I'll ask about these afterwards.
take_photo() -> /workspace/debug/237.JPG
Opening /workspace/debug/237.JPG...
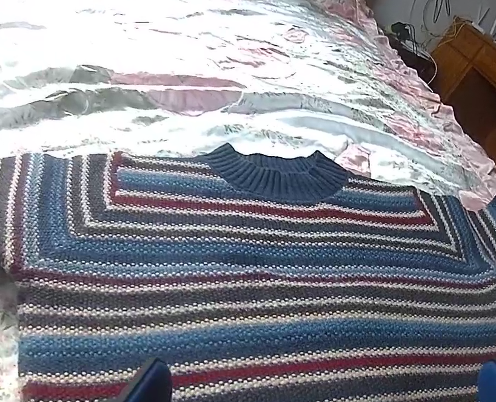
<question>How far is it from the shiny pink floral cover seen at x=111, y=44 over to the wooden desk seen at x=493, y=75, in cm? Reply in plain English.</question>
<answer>The distance from the shiny pink floral cover seen at x=111, y=44 to the wooden desk seen at x=493, y=75 is 189.2 centimeters.</answer>
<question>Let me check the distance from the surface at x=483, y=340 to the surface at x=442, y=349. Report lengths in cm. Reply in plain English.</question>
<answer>The surface at x=442, y=349 lies at a distance from the surface at x=483, y=340 of about 7.0 centimeters.</answer>
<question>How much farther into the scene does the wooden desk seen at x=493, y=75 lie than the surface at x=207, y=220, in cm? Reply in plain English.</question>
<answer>Subtracting the depth of the surface at x=207, y=220 from that of the wooden desk seen at x=493, y=75 gives 124.0 centimeters.</answer>
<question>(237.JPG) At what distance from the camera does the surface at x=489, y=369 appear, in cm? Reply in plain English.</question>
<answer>The range from the camera to the surface at x=489, y=369 is 9.1 centimeters.</answer>
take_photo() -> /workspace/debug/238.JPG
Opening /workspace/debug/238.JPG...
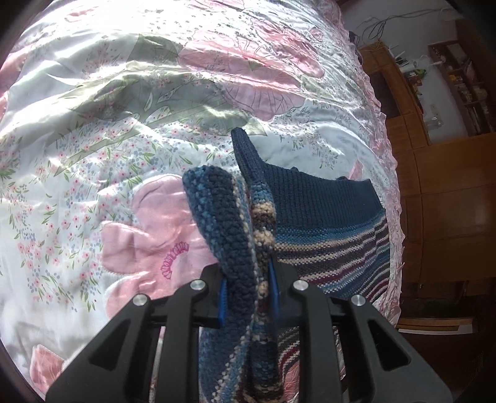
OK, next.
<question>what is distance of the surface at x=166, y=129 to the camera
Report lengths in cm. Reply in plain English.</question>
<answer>Along the camera's viewing axis, the surface at x=166, y=129 is 17.7 centimeters out.</answer>
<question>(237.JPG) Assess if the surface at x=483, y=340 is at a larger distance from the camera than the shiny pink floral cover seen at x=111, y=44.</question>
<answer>nope</answer>
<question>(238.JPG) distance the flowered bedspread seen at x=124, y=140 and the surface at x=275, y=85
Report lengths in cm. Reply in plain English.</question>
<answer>distance from the flowered bedspread seen at x=124, y=140 to the surface at x=275, y=85 is roughly 24.4 centimeters</answer>
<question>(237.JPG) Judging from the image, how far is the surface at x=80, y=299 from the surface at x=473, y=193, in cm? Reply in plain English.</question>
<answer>The segment joining the surface at x=80, y=299 and the surface at x=473, y=193 has a length of 64.8 centimeters.</answer>
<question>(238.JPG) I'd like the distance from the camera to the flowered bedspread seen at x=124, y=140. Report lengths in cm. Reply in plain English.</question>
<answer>The range from the camera to the flowered bedspread seen at x=124, y=140 is 15.1 centimeters.</answer>
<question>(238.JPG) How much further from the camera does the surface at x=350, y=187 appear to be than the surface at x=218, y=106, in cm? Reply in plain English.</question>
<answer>Seen from the camera, the surface at x=350, y=187 lies further off than the surface at x=218, y=106 by about 11.2 centimeters.</answer>
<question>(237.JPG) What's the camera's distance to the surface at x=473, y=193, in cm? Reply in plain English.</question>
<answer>The range from the camera to the surface at x=473, y=193 is 60.0 centimeters.</answer>
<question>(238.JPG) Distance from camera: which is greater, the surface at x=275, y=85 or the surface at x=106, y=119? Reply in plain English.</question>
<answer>Of the surface at x=275, y=85 and the surface at x=106, y=119, the one with the larger depth is the surface at x=275, y=85.</answer>
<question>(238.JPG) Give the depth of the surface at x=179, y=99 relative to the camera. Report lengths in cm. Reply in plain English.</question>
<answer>Judging by eye, the surface at x=179, y=99 is 17.9 centimeters from the camera.</answer>
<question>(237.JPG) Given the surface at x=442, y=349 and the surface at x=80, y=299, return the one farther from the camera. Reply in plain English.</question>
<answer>Of the surface at x=442, y=349 and the surface at x=80, y=299, the one sitting further away is the surface at x=442, y=349.</answer>
